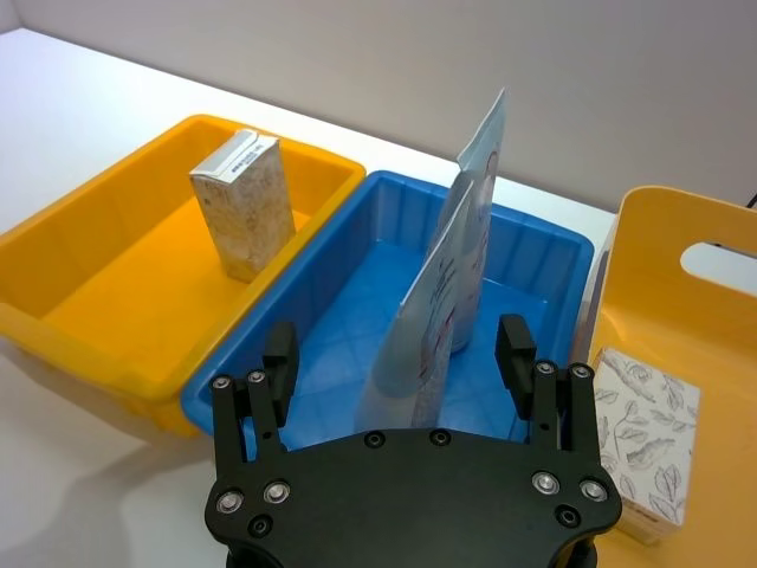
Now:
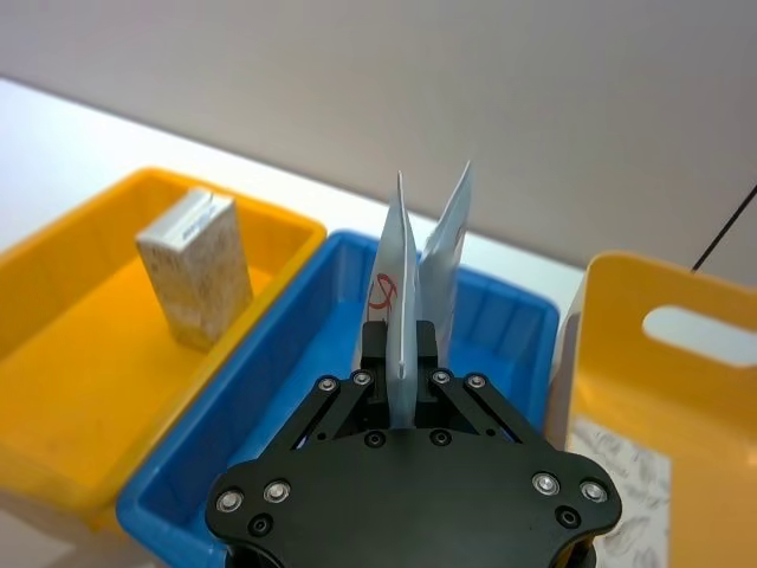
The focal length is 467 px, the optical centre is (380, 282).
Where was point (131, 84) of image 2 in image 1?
[179, 40]
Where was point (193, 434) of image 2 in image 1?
[244, 345]
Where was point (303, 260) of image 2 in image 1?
[343, 197]
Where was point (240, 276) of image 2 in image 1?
[285, 214]
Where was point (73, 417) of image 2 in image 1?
[140, 338]
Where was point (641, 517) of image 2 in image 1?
[666, 439]
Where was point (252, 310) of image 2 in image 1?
[296, 241]
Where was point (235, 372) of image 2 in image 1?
[281, 293]
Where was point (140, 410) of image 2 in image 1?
[196, 334]
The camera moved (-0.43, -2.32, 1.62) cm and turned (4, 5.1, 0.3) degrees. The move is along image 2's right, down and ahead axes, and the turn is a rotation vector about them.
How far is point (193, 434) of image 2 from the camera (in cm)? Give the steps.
In image 1: (244, 345)
Lens distortion: small
With the camera's turn undone = (244, 345) rotated by (-4, -5.1, -0.3) degrees = (196, 382)
Shift in y = 382 − 434 = -52 px
Pixels from centre = 382 − 282 = 100 px
Depth = (focal length × move down − pixels from centre × move ahead) ÷ shift = (467 × (-2.32) − 100 × 1.62) ÷ (-52) = (-1083.44 − 162) ÷ (-52) = -1245.44 ÷ (-52) = 24.0 cm
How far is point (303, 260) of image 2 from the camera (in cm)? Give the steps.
In image 1: (343, 197)
Lens distortion: small
With the camera's turn undone = (343, 197) rotated by (-4, -5.1, -0.3) degrees = (301, 230)
Shift in y = 230 − 260 = -30 px
Pixels from centre = 230 − 282 = -52 px
Depth = (focal length × move down − pixels from centre × move ahead) ÷ shift = (467 × (-2.32) − (-52) × 1.62) ÷ (-30) = (-1083.44 − (-84.24)) ÷ (-30) = -999.2 ÷ (-30) = 33.3 cm
